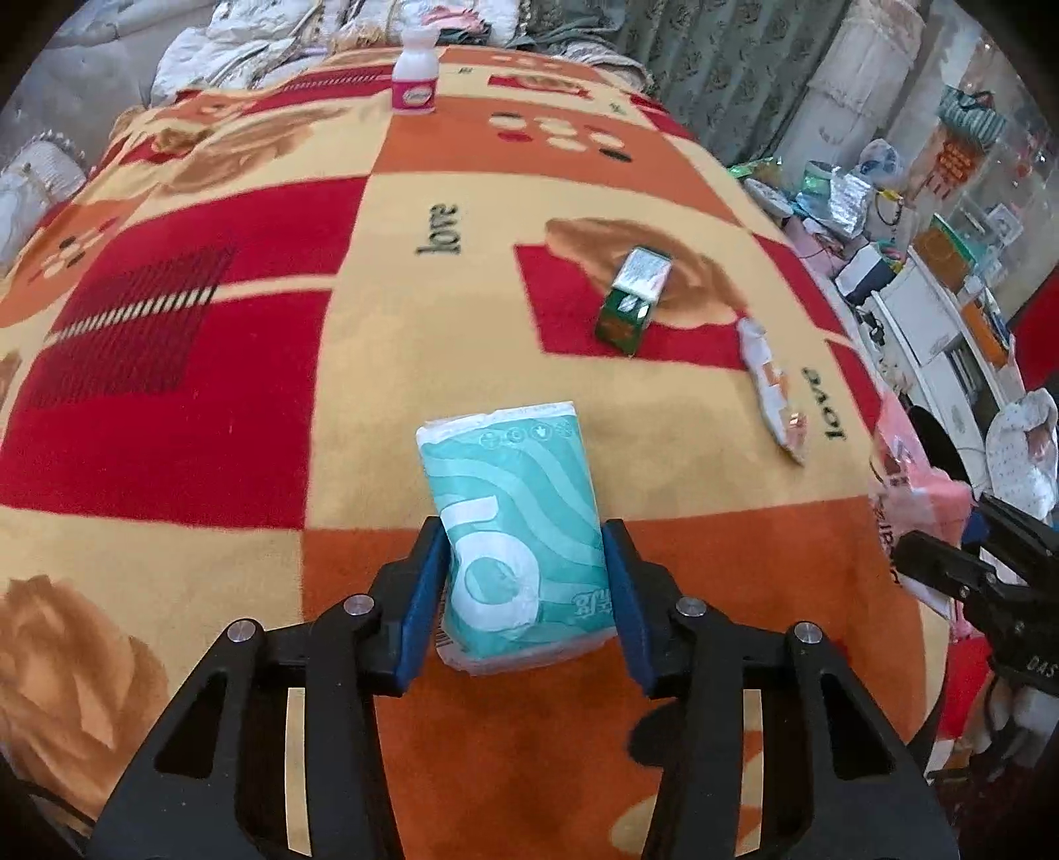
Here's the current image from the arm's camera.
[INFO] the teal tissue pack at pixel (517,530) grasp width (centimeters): 4.2
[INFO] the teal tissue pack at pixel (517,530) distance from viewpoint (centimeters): 10.8
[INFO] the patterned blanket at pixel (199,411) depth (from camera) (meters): 0.140
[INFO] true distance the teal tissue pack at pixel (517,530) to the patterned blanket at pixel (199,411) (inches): 6.0
